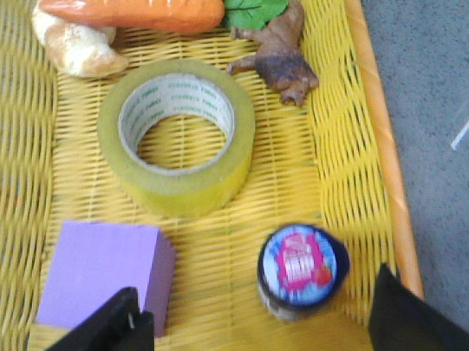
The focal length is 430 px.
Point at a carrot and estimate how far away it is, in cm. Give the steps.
Location: (180, 16)
Opposite edges: (58, 16), (223, 16)
Apparent size = 223 - 58 = 165 px
Real size ≈ 13.0 cm
Depth = focal length · real size / apparent size = 430 · 13.0 / 165 = 33.9 cm
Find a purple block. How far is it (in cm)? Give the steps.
Location: (100, 257)
Opposite edges: (49, 272), (171, 282)
Apparent size = √((171 - 49)² + (282 - 272)²) = 122 px
Real size ≈ 7.6 cm
Depth = focal length · real size / apparent size = 430 · 7.6 / 122 = 26.8 cm
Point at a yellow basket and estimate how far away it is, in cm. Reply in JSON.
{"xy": [325, 168], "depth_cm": 33.5}
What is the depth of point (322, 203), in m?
0.330
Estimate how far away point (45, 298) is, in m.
0.246
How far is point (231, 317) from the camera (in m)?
0.301
